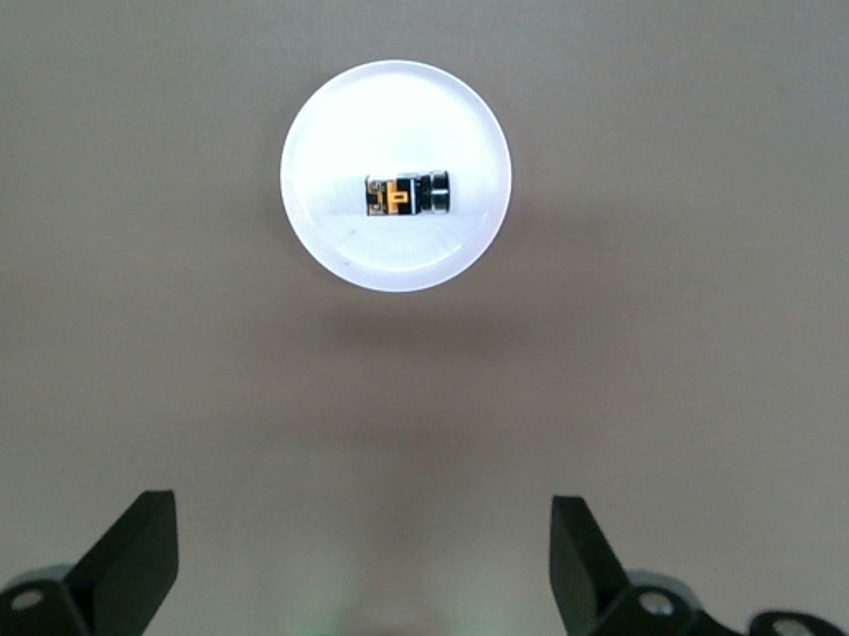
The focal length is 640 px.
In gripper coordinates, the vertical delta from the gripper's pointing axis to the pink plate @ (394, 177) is 10.1 centimeters up.
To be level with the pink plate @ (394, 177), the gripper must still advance 36.9 centimeters.
